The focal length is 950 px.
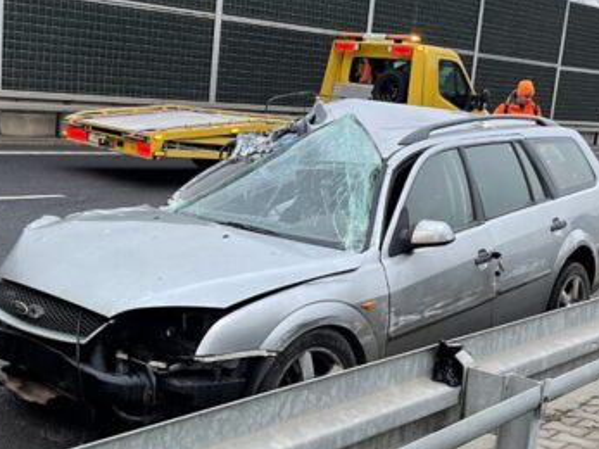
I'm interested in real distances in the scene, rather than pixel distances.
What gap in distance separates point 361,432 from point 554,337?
1.30 m

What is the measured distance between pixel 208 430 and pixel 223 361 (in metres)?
1.45

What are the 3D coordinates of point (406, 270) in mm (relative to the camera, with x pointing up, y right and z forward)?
(-220, 509, 4643)

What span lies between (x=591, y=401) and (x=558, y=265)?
984 millimetres

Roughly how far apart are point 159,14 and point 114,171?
613 cm

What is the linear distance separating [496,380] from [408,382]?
0.27m

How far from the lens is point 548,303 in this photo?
597 cm

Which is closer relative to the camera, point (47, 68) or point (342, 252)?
point (342, 252)

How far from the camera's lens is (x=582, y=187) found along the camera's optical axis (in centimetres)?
655

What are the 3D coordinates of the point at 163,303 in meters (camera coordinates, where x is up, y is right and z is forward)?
(-0.32, -0.55, 3.80)

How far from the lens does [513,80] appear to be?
29067 mm

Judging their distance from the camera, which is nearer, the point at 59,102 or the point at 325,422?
the point at 325,422

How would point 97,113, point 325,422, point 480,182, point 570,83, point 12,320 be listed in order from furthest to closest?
1. point 570,83
2. point 97,113
3. point 480,182
4. point 12,320
5. point 325,422

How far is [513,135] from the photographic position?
6.11 m

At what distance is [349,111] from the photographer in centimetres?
558

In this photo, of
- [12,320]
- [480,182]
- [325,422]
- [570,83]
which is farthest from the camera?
[570,83]

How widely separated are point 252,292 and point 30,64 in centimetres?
1370

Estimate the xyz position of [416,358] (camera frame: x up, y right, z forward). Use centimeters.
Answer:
(-42, 36, 302)

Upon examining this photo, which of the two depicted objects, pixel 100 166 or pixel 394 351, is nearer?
pixel 394 351

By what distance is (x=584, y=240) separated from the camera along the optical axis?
6.33 meters

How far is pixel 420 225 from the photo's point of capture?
4616 millimetres

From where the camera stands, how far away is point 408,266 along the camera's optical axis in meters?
4.66

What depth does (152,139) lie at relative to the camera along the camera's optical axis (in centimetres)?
1112
